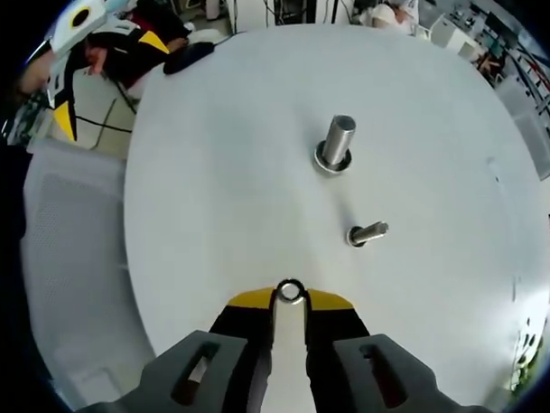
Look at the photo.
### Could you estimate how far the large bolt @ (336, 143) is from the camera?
0.134 meters

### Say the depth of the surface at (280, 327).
0.145 meters

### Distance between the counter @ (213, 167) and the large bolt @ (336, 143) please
0.126 meters

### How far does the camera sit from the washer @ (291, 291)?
0.120 meters

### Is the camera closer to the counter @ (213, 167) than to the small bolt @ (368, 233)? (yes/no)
no

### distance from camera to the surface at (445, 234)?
0.150 meters

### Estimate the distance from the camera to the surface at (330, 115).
0.201 meters

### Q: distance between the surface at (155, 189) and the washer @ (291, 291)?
0.185 meters

